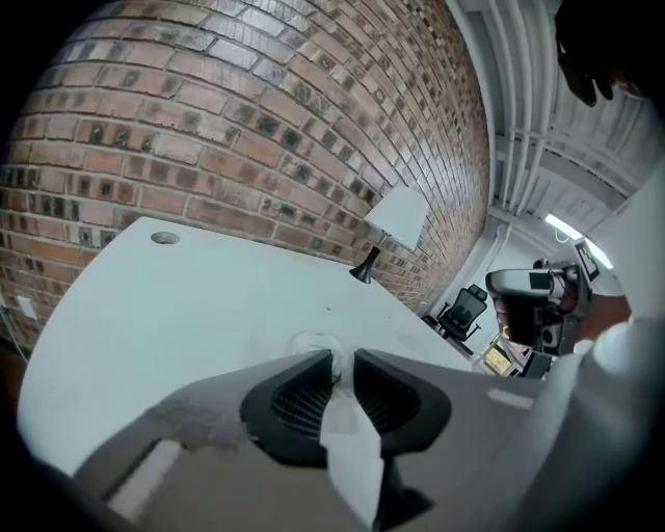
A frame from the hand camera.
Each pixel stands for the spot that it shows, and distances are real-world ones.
The distance separating the spot at pixel (449, 168) and the spot at pixel (446, 229) is roughly 55.8 centimetres.
The spot at pixel (289, 144) lies at a distance from the spot at pixel (324, 194) of about 17.8 centimetres.
The range from the camera to the spot at pixel (324, 194) is 46.1 centimetres.
A string stretched from the spot at pixel (352, 259) to the spot at pixel (193, 260) would measure 57.9 centimetres.
The camera is separated from the spot at pixel (446, 229) by 116.8 centimetres.
Between the spot at pixel (289, 144) and the spot at pixel (335, 324), the one closer to the camera is the spot at pixel (335, 324).
The camera sees the spot at pixel (193, 260) at a depth of 21.8 centimetres.
